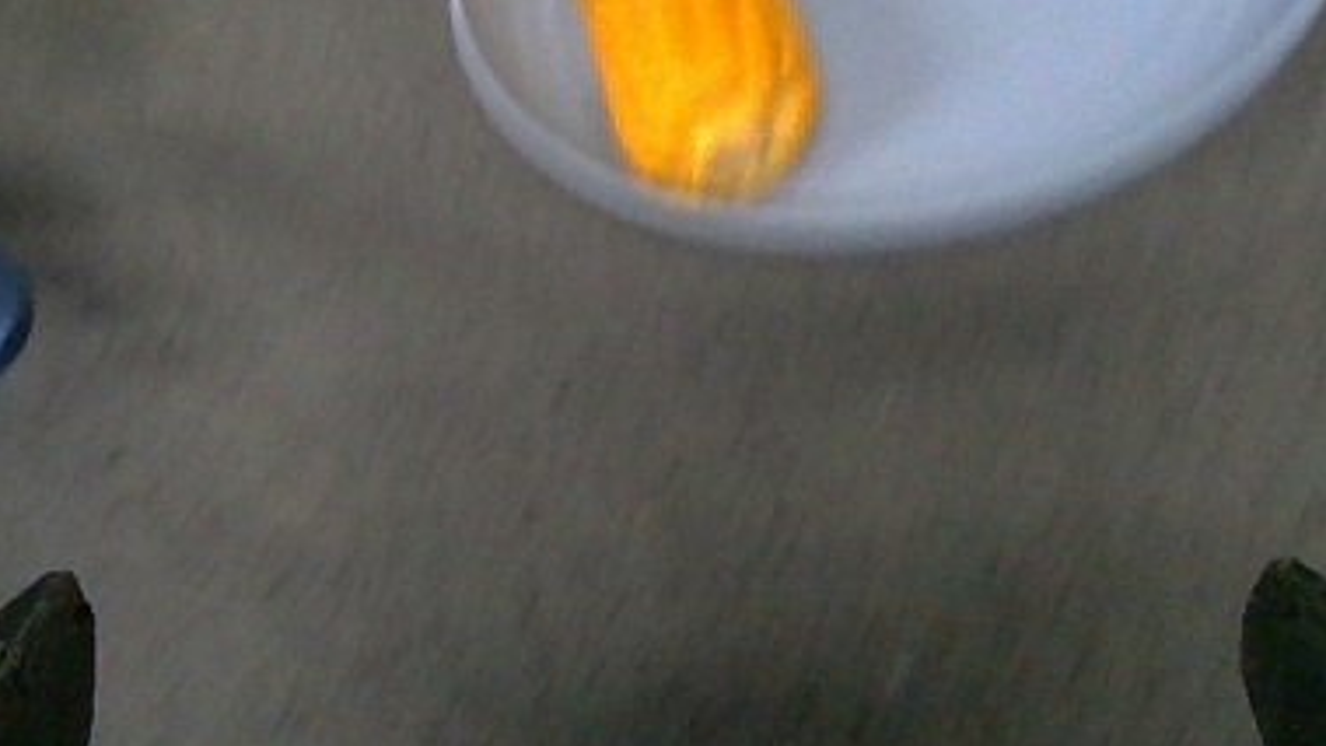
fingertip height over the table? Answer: 17.1 cm
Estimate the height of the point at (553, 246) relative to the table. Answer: 0.0 cm
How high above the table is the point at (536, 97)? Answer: 1.9 cm
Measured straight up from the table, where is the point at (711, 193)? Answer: 1.5 cm
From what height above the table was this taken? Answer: 26.4 cm
